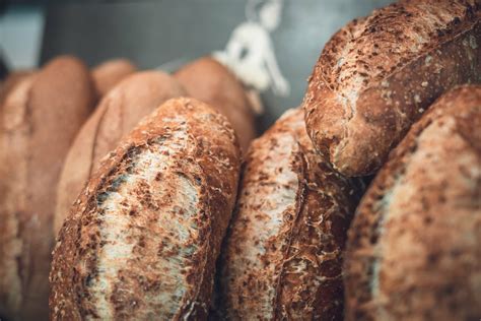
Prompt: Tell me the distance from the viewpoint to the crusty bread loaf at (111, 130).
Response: 0.613 meters.

